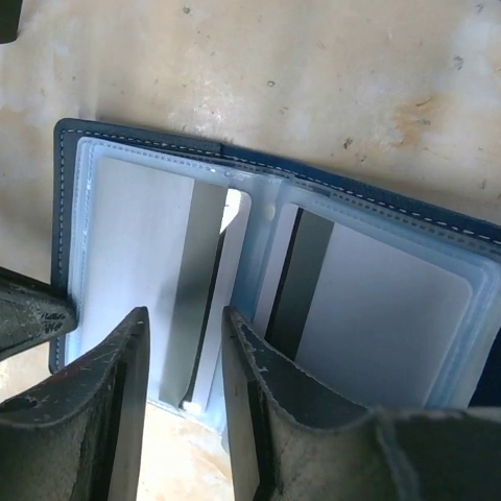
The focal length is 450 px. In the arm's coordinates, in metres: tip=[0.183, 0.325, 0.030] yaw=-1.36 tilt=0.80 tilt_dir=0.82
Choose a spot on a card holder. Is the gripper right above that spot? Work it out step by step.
Card holder: at (165, 182)
Spot straight below the gripper: (190, 313)
Gap right in the picture ≈ -0.008 m
Gap up in the picture ≈ 0.043 m
Picture right, in the arm's axes = (cos(yaw), sin(yaw)) = (cos(-1.36), sin(-1.36)) = (0.209, -0.978)
Picture up, in the arm's axes = (-sin(yaw), cos(yaw)) = (0.978, 0.209)
Move = gap right × picture right + gap up × picture up = -0.008 × (0.209, -0.978) + 0.043 × (0.978, 0.209) = (0.040, 0.017) m
New position = tip + move = (0.183, 0.325) + (0.040, 0.017) = (0.223, 0.342) m
Length of the move = √(0.040² + 0.017²) = 0.043 m
Lined up (within 0.02 m)? 0.043 ≥ 0.02, so no
